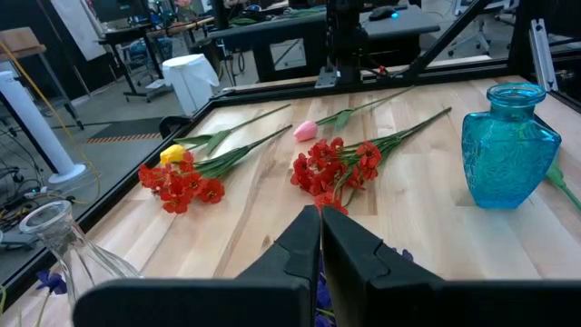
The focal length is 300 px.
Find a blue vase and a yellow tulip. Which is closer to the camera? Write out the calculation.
Blue vase: at (509, 144), depth ≈ 27.4 cm
Yellow tulip: at (168, 153), depth ≈ 52.9 cm
Comparison: 27.4 < 52.9
Closer to the camera: blue vase
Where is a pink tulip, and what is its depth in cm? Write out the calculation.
Pixel: (305, 132)
Edges: (295, 136), (317, 125)
Apparent size = √((317 − 295)² + (136 − 125)²) = 25 px
True size ≈ 4.5 cm
Distance from the camera = focal length × true size ÷ apparent size = 300 × 4.5 ÷ 25 = 54.0 cm
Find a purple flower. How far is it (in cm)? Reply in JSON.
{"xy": [51, 280], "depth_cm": 26.2}
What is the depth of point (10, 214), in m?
2.174
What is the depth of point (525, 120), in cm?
26.7
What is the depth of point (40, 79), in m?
3.366
